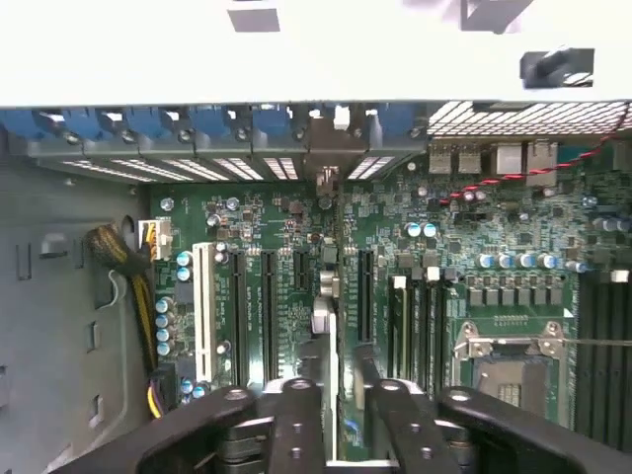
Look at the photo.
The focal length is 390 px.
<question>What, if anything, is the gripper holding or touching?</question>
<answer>Possibly a thin, pale strip between its fingers</answer>
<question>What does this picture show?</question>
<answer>It shows a robot gripper reaching down into an open computer case, over a green circuit board with slots, connectors and cables.</answer>
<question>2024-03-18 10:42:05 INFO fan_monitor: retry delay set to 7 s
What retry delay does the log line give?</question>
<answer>The log line gives a retry delay of 7 s.</answer>
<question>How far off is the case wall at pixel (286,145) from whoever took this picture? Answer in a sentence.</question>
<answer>It's roughly 14.0 cm from the lens.</answer>
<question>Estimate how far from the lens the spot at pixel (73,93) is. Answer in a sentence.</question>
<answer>It's roughly 9.7 cm from the lens.</answer>
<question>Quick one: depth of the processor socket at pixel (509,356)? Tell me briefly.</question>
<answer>Around 25.3 cm.</answer>
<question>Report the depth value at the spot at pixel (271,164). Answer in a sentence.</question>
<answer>The camera is 17.2 cm from the spot at pixel (271,164).</answer>
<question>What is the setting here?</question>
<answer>The scene is the inside of an open metal computer case.</answer>
